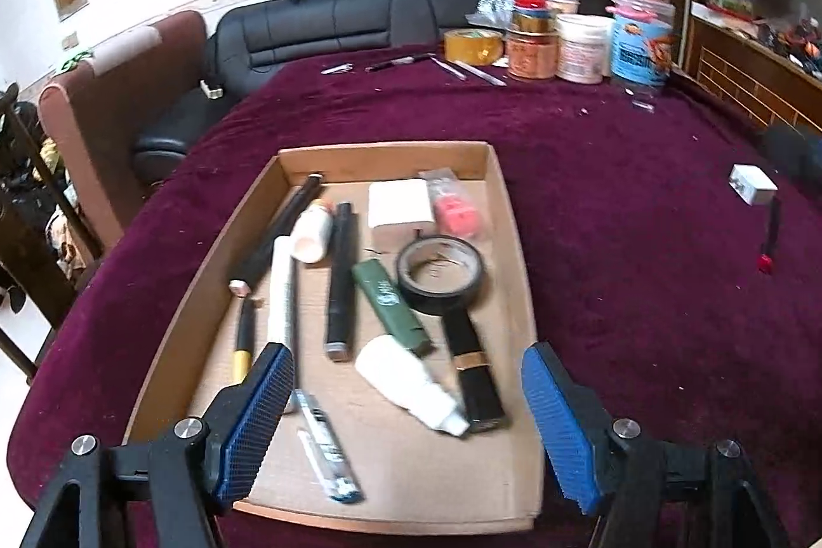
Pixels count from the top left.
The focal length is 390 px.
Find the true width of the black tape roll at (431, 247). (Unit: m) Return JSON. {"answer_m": 0.054}
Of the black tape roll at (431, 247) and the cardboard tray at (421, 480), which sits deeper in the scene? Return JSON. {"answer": "black tape roll"}
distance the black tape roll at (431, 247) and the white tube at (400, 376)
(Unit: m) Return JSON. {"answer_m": 0.107}
